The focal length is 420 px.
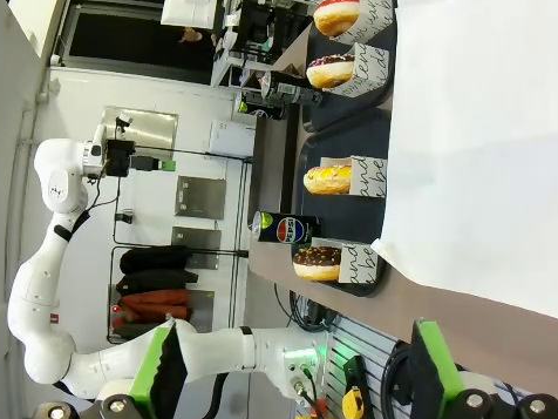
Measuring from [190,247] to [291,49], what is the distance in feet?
8.325

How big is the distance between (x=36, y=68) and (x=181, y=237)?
176.7cm

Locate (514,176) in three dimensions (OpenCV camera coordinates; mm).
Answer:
(202, -29, 327)

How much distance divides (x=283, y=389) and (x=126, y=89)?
9.600 feet

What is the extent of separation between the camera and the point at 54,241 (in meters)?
0.872

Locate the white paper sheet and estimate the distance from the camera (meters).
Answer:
(509,99), 0.324 meters

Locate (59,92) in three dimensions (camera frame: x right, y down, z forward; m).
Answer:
(-1.803, -0.961, 3.072)

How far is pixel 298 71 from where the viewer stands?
93.6cm

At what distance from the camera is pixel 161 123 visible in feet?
10.508

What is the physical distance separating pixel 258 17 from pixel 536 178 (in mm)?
2285

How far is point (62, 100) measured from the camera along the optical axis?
10.124ft

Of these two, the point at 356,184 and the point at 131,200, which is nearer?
the point at 356,184

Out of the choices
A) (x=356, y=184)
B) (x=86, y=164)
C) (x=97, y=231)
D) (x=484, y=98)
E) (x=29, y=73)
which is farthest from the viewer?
(x=97, y=231)

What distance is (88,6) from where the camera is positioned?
316.2cm

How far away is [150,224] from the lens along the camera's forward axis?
10.699 feet

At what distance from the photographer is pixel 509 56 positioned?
323 mm

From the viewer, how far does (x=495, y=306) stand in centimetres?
34.8

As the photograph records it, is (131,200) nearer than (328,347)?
No
